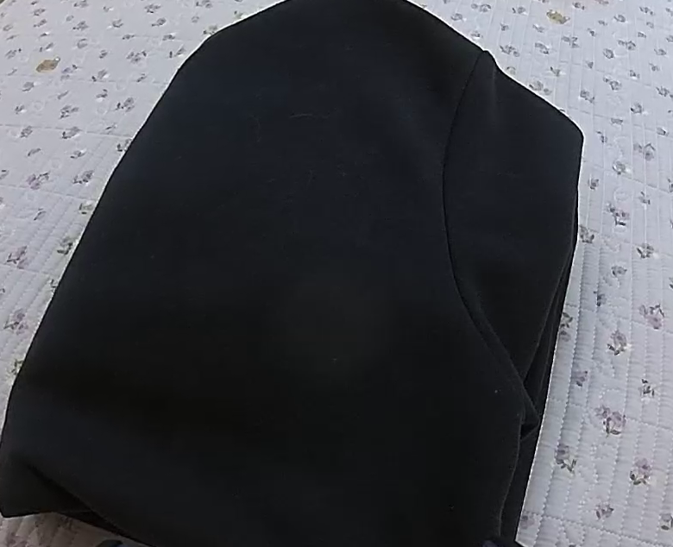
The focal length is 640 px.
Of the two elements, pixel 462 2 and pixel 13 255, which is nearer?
pixel 13 255

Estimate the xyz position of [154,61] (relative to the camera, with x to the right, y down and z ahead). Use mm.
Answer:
(-141, -174, 482)

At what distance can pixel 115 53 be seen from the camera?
0.50m

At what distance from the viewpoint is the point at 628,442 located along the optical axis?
295 mm

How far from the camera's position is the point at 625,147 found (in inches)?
16.94

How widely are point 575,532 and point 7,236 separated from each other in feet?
1.22

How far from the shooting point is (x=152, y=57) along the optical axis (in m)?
0.49

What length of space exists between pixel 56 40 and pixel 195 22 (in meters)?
0.13

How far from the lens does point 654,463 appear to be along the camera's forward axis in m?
0.29

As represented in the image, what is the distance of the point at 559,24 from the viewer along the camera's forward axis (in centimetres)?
53.2

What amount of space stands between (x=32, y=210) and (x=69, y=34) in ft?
0.75

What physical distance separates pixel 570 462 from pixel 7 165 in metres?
0.41

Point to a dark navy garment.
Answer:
[302,306]

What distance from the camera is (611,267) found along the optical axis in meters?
0.36

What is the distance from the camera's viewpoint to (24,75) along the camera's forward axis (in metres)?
0.49

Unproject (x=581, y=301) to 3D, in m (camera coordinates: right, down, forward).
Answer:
(0.140, 0.012, 0.348)

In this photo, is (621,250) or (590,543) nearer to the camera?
(590,543)
